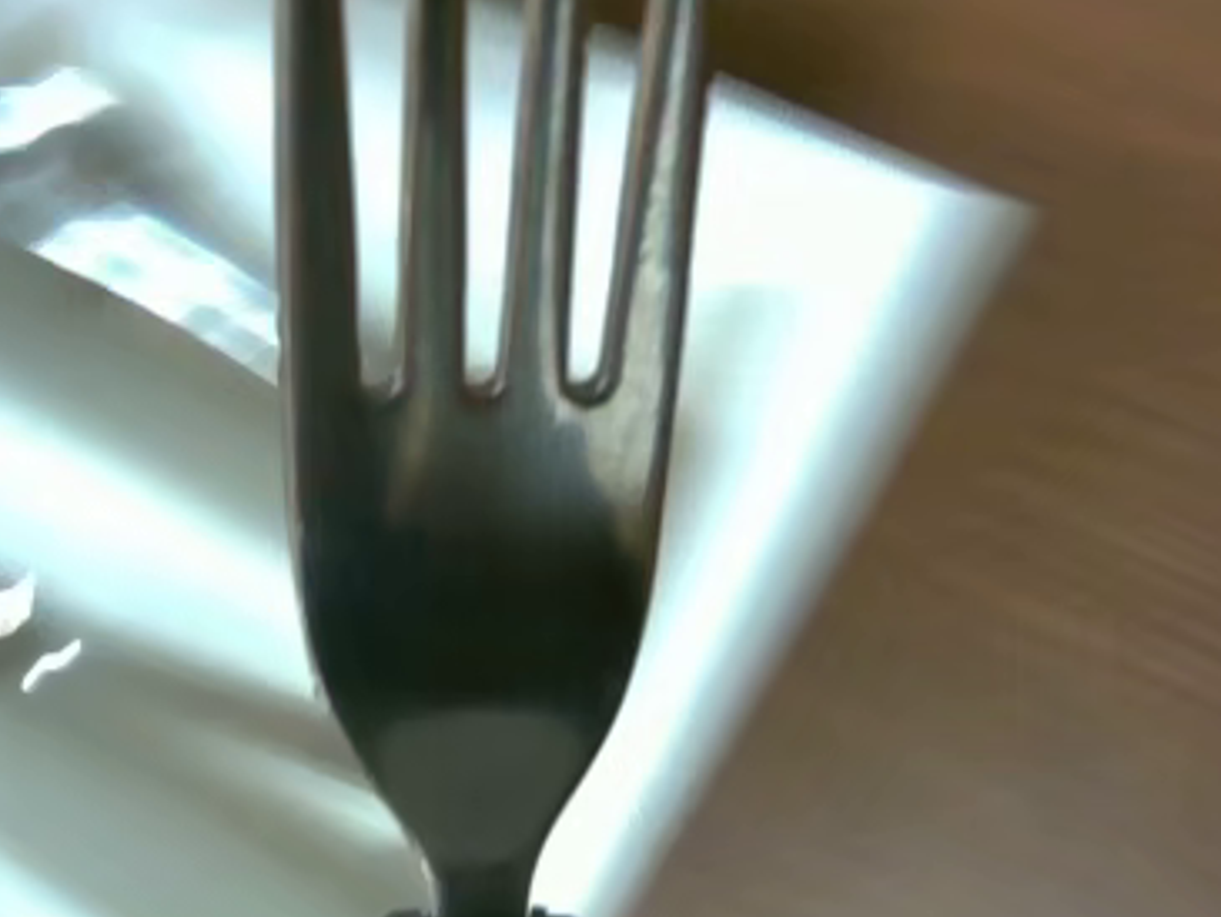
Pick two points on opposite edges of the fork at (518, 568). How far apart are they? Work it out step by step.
Physical size ~ 2.8 cm
Edge pixels: (298, 564), (649, 571)
Size in the image = sqrt((649 - 298)**2 + (571 - 564)**2) = 351 px
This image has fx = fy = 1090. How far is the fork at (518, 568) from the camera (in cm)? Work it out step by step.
Distance from the camera = focal length * physical size / size in the image = 1090 * 2.8 / 351 = 8.7 cm
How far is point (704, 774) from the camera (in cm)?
26.1
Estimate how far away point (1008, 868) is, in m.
0.24
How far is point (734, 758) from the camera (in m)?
0.26
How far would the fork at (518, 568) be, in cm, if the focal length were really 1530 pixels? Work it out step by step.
Distance from the camera = focal length * physical size / size in the image = 1530 * 2.8 / 351 = 12.2 cm
